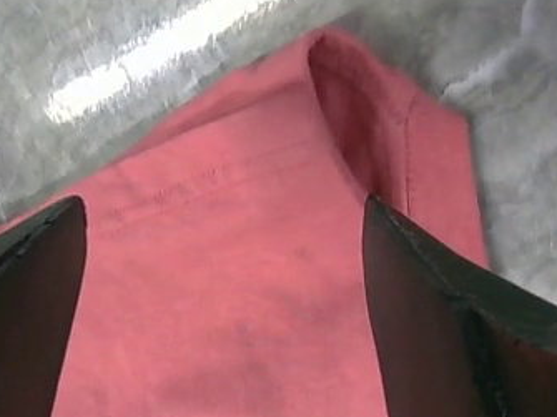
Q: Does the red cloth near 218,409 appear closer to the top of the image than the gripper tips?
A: Nope.
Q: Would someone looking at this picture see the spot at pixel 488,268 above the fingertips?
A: Nope.
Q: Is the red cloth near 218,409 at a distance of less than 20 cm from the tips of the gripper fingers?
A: Yep.
